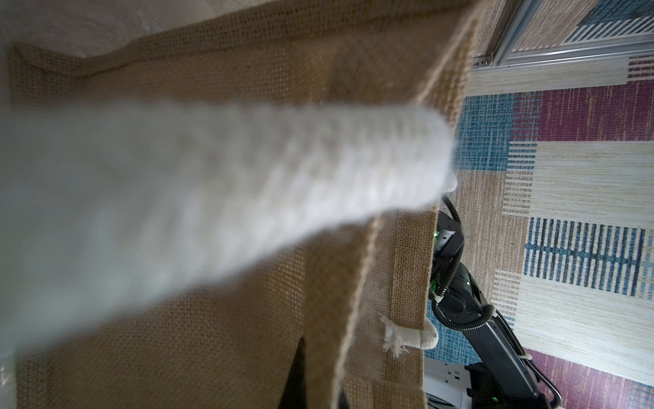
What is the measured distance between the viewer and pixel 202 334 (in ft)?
0.39

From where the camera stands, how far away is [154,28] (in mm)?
179

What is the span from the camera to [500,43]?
1.861 ft

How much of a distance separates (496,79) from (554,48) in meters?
0.12

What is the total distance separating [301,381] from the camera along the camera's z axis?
6.5cm

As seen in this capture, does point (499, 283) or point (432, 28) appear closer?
point (432, 28)

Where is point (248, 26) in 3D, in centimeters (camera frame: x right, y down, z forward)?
(-2.9, -6.7, 9.2)

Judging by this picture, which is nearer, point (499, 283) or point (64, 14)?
point (64, 14)

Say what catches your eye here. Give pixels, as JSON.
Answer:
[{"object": "white rope handle", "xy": [212, 177]}]

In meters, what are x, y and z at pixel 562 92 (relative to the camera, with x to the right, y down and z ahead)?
(0.652, -0.282, 0.613)

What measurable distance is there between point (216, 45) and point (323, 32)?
0.05 meters

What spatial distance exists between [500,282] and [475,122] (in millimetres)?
464

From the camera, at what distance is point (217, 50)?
10.2cm

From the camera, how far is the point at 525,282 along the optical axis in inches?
25.99

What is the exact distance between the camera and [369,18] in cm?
6.8

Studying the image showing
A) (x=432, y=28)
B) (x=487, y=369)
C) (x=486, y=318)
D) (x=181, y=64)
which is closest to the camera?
(x=432, y=28)

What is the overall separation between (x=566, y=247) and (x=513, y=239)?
0.376ft

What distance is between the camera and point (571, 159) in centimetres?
61.2
